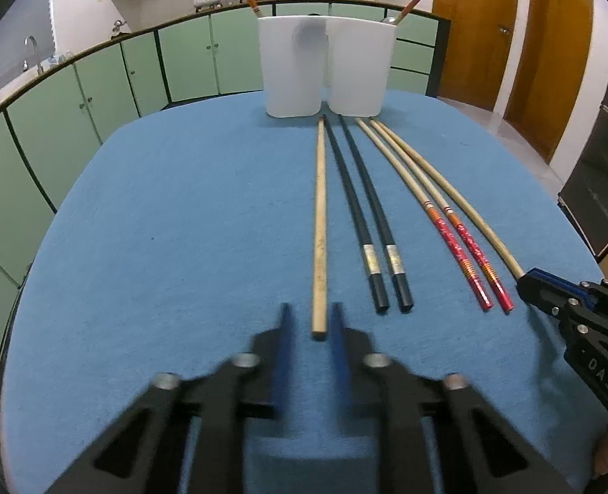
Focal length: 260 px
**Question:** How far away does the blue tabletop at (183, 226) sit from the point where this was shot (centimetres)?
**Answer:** ~17.0 cm

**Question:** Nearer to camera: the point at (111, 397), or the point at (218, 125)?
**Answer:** the point at (111, 397)

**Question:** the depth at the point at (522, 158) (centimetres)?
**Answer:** ~130.8 cm

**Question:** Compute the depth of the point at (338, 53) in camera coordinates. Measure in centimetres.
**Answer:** ~21.9 cm

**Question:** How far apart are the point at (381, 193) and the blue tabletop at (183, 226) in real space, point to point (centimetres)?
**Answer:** ~14.7 cm

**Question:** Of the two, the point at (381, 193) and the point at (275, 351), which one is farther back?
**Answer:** the point at (381, 193)

